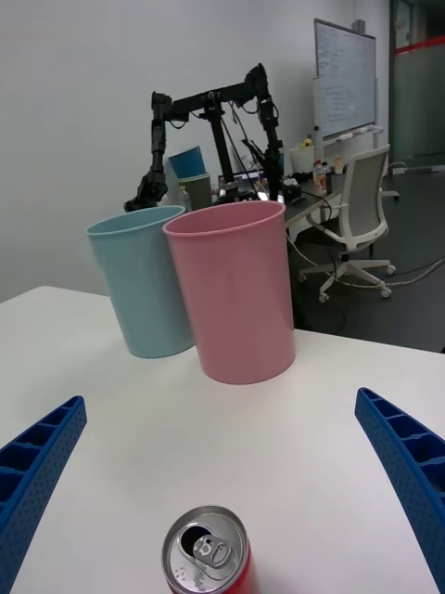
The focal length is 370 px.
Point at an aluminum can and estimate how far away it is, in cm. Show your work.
Location: (207, 556)
Endpoints: (162, 549), (250, 549)
Span in the image = 250 - 162 = 88 px
Actual span ≈ 5.3 cm
Depth = focal length · actual span / span in the image = 370 · 5.3 / 88 = 22.3 cm
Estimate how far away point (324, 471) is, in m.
0.36
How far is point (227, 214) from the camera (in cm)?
55.6
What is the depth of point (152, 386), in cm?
54.5
